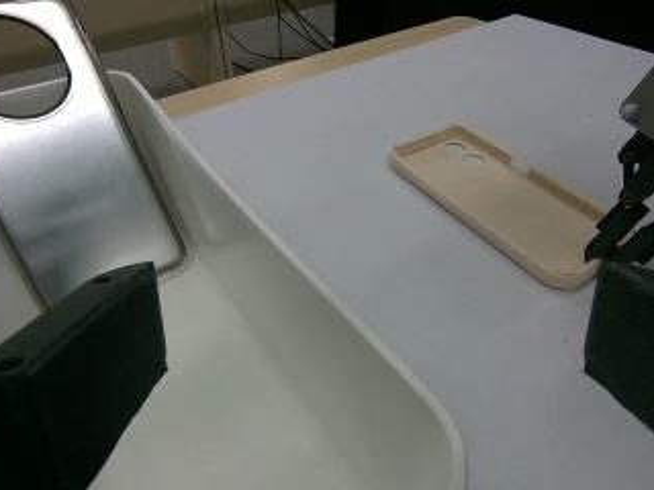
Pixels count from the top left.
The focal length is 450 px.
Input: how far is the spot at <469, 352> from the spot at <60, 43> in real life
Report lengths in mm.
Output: 272 mm.
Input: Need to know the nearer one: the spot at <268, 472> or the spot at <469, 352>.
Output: The spot at <268, 472>.
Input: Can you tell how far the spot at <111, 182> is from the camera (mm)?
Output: 252 mm.
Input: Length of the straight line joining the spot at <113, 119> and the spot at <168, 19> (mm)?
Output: 1547 mm.
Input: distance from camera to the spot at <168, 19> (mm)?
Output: 1554 mm.
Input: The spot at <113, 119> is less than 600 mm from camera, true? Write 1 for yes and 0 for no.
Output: 1
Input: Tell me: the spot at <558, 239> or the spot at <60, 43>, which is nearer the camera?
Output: The spot at <60, 43>.
